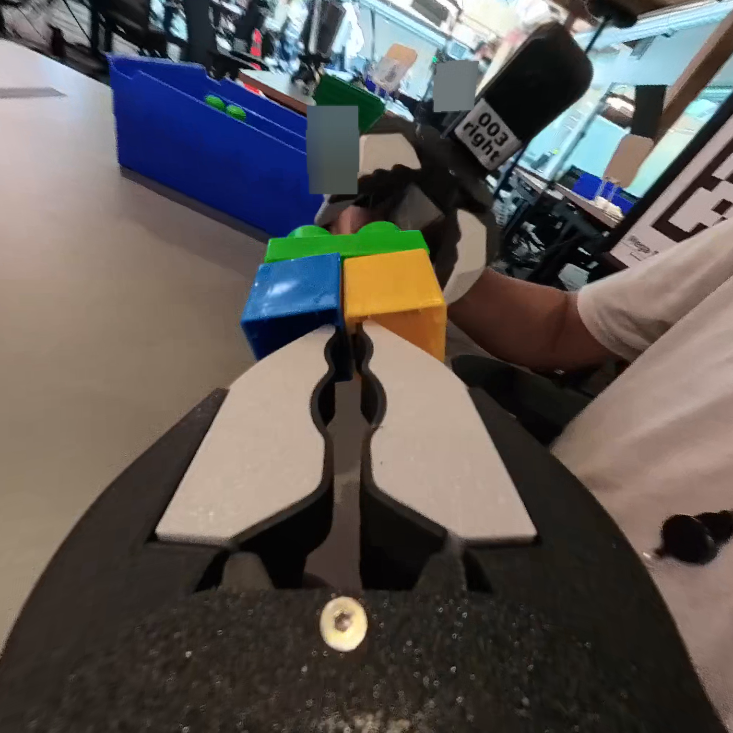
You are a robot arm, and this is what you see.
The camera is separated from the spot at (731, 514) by 28.1 centimetres.
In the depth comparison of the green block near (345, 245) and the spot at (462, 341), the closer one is the green block near (345, 245).
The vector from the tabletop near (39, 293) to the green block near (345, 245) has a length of 22.7 centimetres.
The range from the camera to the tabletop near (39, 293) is 24.3 centimetres.
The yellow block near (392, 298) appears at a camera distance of 12.4 centimetres.
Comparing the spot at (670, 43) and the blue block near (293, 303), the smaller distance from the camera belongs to the blue block near (293, 303).
